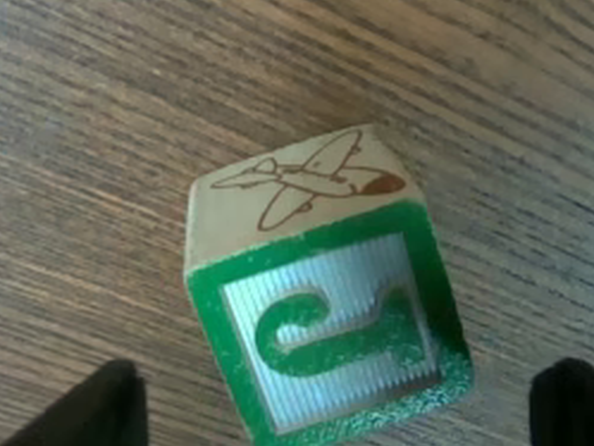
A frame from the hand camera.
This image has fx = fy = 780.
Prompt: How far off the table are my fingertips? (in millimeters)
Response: 32 mm

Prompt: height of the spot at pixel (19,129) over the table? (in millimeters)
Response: 0 mm

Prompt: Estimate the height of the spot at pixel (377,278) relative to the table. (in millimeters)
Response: 32 mm

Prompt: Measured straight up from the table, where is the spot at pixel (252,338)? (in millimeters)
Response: 31 mm

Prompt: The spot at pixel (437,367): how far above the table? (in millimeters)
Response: 33 mm

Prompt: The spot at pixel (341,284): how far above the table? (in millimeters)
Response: 32 mm

